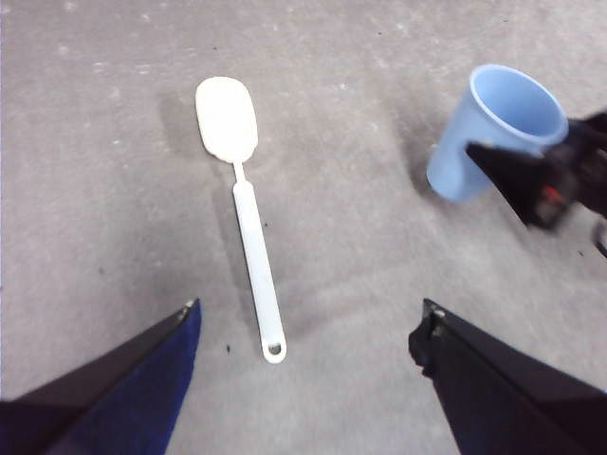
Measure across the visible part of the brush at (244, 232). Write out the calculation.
Physical size ≈ 26.9 cm
Edges: (219, 77), (266, 360)
Apparent size = √((266 - 219)² + (360 - 77)²) = 287 px
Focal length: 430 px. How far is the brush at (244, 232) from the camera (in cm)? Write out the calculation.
Distance from the camera = focal length · physical size / apparent size = 430 · 26.9 / 287 = 40.3 cm
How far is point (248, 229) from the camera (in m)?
0.384
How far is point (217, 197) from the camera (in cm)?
41.7
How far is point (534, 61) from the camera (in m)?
0.640
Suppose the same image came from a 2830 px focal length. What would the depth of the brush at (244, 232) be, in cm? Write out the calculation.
Distance from the camera = focal length · physical size / apparent size = 2830 · 26.9 / 287 = 265.3 cm
